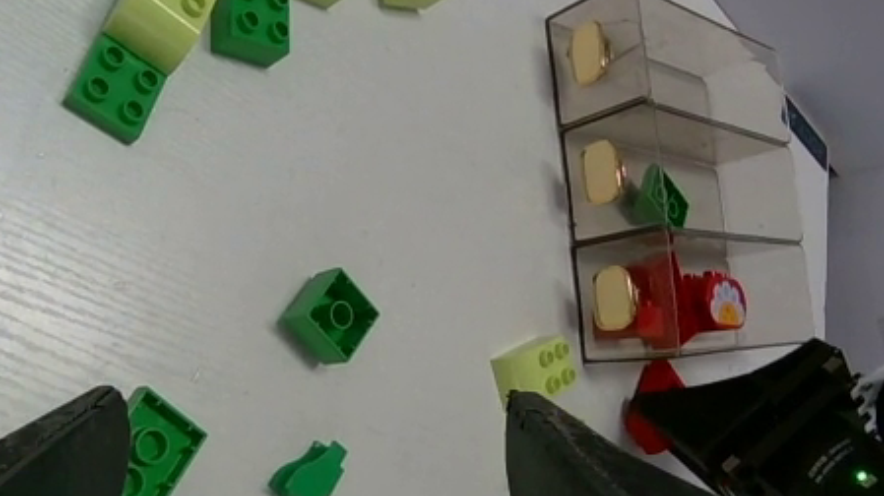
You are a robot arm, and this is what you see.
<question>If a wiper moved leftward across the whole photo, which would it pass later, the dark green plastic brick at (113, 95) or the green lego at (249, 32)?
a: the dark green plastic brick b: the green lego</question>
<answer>a</answer>
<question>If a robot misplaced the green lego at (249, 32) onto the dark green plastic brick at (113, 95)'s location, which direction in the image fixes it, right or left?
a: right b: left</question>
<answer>a</answer>
